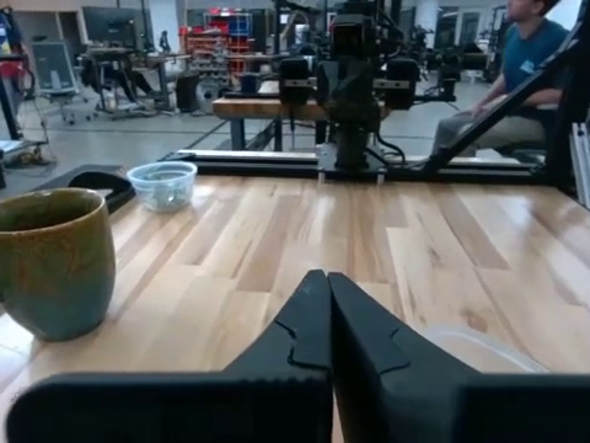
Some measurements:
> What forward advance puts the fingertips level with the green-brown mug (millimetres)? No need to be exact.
169 mm
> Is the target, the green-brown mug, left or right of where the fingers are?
left
